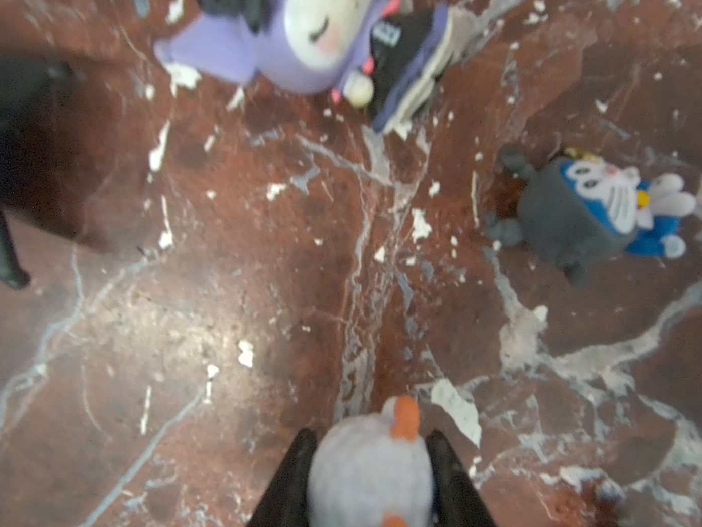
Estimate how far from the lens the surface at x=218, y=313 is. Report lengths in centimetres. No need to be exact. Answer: 11 centimetres.
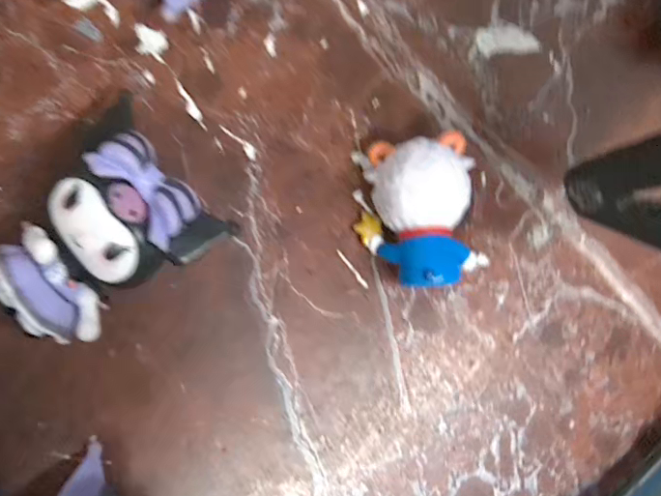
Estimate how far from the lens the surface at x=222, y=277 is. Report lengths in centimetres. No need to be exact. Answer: 21 centimetres.
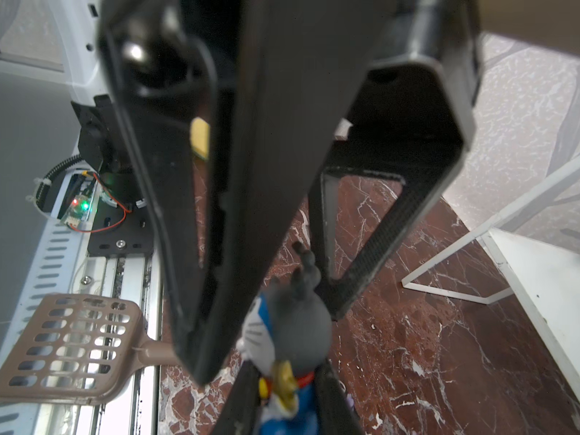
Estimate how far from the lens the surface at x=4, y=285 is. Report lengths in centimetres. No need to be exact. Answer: 24 centimetres.
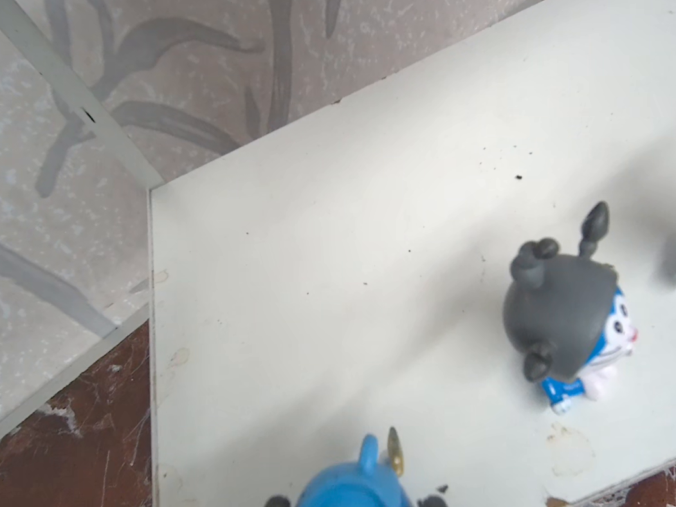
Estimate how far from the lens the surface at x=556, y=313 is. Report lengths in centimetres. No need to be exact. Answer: 10 centimetres.
